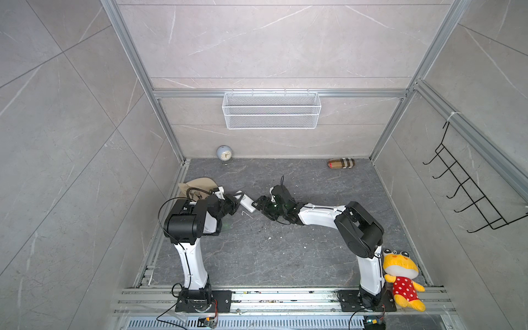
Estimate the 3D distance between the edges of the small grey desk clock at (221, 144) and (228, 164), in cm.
12.5
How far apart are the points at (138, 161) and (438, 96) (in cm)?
125.9
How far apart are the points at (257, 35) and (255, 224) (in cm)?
78.7
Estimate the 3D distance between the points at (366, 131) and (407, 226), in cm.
53.5
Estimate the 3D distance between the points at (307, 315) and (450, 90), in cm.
98.4
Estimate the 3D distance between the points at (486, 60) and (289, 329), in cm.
109.0
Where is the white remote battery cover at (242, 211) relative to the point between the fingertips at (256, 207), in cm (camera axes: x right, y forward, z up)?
-7.2, 5.7, -3.0
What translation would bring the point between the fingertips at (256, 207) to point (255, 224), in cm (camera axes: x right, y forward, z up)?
-0.9, 1.6, -8.1
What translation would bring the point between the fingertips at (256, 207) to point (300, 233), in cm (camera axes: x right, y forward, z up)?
20.4, -0.9, -11.7
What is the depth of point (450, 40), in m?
0.750
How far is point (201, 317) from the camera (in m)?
0.732
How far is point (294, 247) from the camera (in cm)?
88.9
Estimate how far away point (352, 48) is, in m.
0.807
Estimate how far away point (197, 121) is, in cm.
106.6
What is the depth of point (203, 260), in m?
0.850
